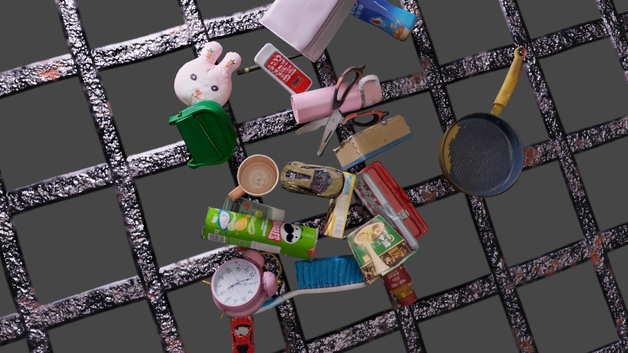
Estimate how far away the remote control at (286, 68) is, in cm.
101.2
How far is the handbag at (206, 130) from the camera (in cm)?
95.3
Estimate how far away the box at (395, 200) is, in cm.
98.2
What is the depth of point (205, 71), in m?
0.96
